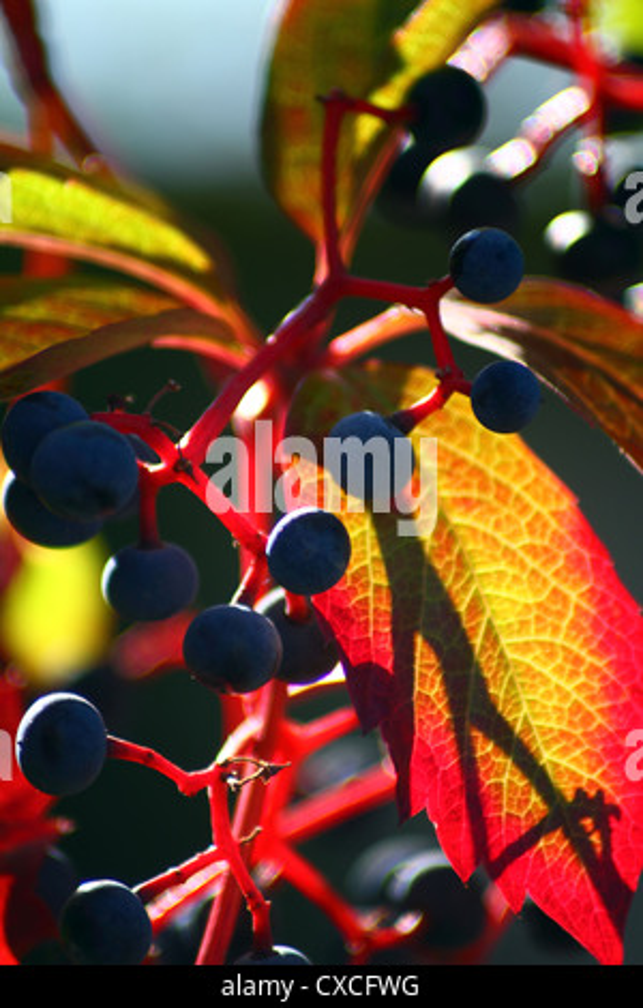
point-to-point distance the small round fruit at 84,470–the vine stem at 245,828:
33 mm.
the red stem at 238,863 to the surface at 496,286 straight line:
45 mm.
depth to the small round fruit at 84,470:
120 mm.
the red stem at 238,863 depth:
130 mm.
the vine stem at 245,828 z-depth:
137 mm.
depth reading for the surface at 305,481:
135 mm.
